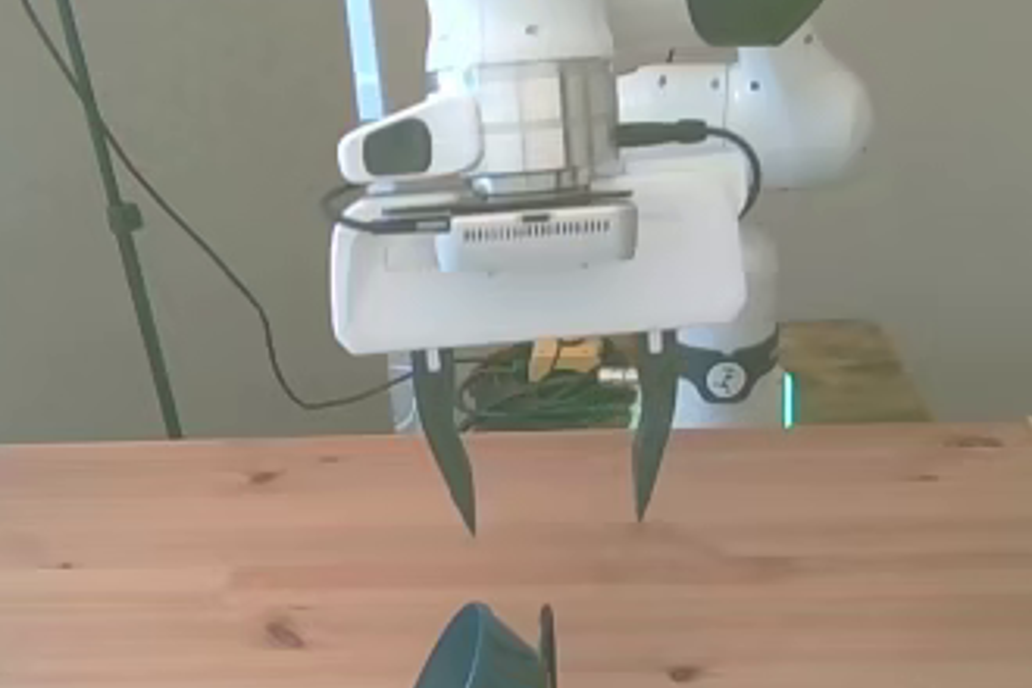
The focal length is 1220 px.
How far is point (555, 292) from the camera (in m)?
0.578
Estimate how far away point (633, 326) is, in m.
0.586
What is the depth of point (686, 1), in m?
0.568
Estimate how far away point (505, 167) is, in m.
0.536
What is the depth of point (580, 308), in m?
0.581
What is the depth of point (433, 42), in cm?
54.3
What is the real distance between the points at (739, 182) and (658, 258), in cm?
5.3
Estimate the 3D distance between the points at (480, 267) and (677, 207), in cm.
9.5
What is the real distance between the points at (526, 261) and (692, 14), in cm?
13.9
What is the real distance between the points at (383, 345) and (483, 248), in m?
0.066
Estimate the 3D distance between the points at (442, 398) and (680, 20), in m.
0.211
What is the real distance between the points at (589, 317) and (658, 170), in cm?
7.4
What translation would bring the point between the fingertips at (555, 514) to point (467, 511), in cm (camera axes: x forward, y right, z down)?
-1.4, -4.5, -0.1
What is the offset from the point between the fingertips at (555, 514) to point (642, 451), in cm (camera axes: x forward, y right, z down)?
-2.1, 4.4, -3.1
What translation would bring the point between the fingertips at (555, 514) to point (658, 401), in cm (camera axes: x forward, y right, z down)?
-3.0, 5.1, -5.5
